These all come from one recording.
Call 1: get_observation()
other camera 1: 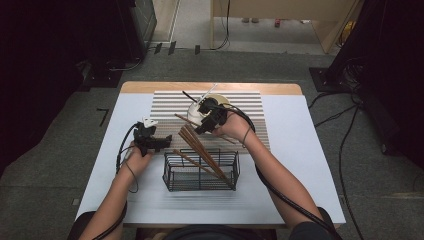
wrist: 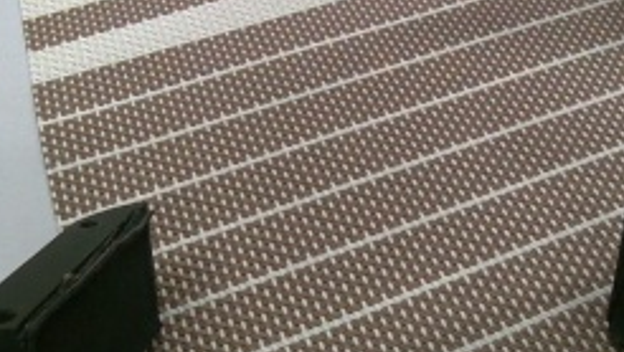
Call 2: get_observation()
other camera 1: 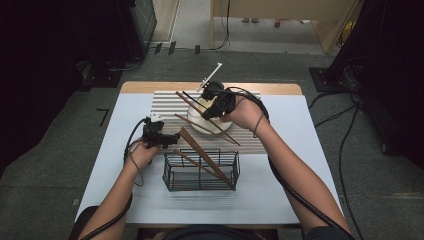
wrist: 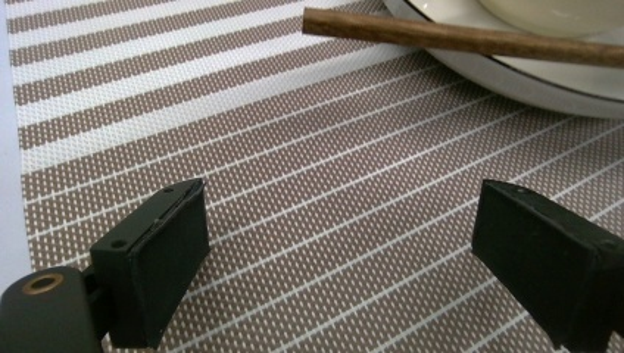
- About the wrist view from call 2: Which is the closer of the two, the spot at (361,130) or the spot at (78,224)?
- the spot at (78,224)
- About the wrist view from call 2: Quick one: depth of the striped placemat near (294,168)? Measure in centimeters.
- 12.2 cm
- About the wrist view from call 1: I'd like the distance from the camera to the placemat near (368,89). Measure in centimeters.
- 12.6 cm
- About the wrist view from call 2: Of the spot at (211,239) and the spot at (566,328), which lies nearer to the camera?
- the spot at (566,328)
